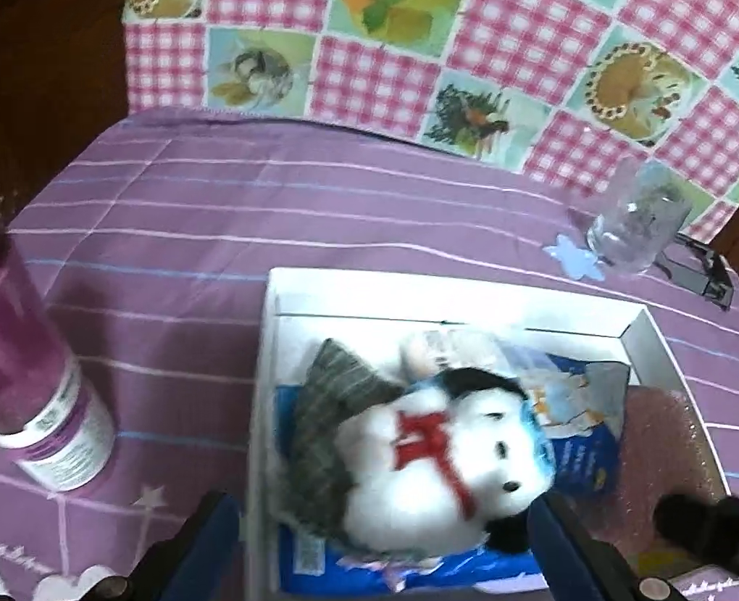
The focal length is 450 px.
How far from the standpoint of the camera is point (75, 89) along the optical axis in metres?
0.45

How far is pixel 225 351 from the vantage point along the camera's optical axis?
0.839 feet

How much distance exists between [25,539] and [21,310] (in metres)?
0.13

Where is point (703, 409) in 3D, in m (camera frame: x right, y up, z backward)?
(0.270, -0.076, -0.277)

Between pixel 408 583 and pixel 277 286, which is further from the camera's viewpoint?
pixel 277 286

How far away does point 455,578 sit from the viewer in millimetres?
160

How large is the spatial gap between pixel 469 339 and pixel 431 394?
0.12 meters

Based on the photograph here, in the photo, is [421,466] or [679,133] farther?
[679,133]

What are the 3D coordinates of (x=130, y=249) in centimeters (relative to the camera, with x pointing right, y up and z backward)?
(-18.5, 4.7, -31.2)

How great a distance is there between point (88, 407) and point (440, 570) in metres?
0.17

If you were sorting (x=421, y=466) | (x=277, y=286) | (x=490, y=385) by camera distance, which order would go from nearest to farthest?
1. (x=421, y=466)
2. (x=490, y=385)
3. (x=277, y=286)

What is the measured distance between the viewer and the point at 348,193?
0.40 meters

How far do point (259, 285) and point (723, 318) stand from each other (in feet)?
1.53

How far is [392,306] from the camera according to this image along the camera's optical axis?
0.28 m

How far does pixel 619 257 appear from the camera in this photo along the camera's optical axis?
0.38 meters

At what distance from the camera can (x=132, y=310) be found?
26.8cm

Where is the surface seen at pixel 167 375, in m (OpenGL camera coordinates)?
(-0.118, -0.040, -0.238)

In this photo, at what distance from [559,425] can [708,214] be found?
454mm

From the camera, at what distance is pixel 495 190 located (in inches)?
17.38

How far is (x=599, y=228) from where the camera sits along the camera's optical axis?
38.6cm

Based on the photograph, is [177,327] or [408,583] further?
[177,327]

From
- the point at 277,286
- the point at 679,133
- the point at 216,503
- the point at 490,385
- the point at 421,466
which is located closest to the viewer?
the point at 216,503

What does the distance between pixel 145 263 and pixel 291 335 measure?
134 mm
